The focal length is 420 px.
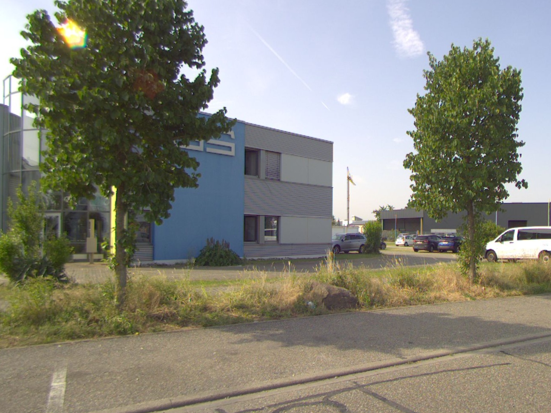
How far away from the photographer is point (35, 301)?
6.83m

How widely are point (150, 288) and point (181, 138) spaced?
2.49m

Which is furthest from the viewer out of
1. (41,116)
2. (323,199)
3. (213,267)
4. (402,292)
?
(323,199)

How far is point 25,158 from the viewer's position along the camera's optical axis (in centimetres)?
2668

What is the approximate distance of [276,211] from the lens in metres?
23.1

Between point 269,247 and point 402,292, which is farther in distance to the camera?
point 269,247

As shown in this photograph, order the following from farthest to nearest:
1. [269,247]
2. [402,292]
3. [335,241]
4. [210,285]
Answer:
[335,241] → [269,247] → [210,285] → [402,292]

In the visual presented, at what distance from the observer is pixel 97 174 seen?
23.7 ft

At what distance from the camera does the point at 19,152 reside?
71.7 feet

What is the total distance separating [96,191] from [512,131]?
928cm

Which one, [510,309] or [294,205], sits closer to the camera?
[510,309]

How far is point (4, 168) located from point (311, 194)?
651 inches

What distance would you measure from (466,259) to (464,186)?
1977mm

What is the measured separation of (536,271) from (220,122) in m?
9.83

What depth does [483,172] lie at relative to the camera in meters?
9.34

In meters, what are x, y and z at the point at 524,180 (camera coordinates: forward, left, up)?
(9.86, -6.20, 0.63)

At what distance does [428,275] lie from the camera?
35.4 ft

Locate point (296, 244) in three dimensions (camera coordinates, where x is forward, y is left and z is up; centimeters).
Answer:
(2382, -122, -211)

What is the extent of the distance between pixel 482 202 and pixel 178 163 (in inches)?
274

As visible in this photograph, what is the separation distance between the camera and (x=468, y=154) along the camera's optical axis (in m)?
11.3

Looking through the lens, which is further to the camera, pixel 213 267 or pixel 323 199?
pixel 323 199

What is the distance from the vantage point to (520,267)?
1125 centimetres

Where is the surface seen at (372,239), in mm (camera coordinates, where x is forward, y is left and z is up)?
(29303, -6960, -2234)
